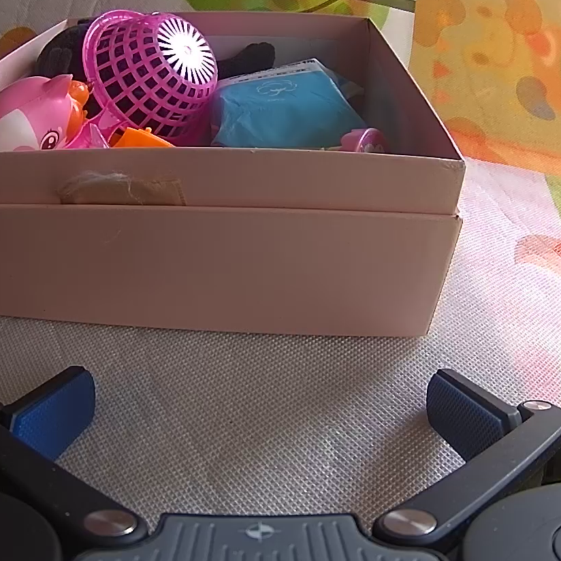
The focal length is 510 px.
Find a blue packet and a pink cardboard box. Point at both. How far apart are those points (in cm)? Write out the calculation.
Blue packet: pixel (280, 115), depth ≈ 21.0 cm
Pink cardboard box: pixel (178, 265), depth ≈ 15.3 cm
Gap in the image plane ≈ 7.0 cm
Depth gap = 21.0 − 15.3 = 5.7 cm
Distance = √(gap in the image plane² + depth gap²) = √(7.0² + 5.7²) = 9.0 cm
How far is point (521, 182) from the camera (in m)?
0.295
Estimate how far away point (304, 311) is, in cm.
16.3
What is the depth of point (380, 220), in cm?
14.0
